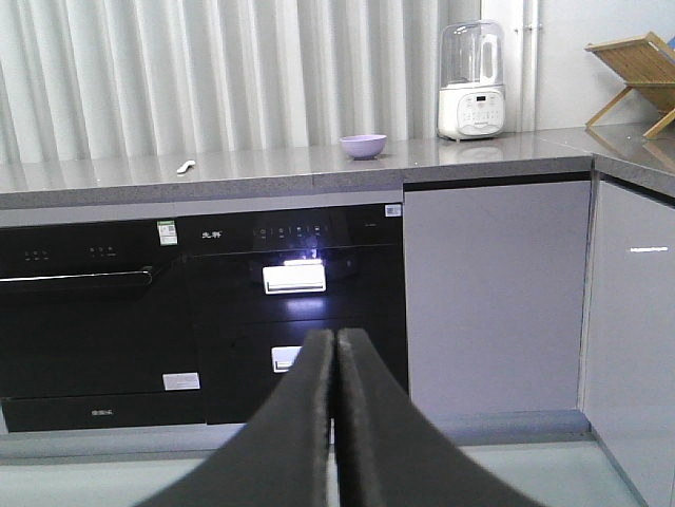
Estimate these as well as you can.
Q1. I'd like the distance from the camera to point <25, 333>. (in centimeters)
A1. 143.5

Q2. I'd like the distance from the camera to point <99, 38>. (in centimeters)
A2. 187.6

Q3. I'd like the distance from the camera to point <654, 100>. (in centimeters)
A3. 169.3

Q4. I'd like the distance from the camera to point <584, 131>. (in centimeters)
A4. 169.0

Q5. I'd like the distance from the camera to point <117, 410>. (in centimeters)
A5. 150.6

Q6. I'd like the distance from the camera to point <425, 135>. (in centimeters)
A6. 191.3

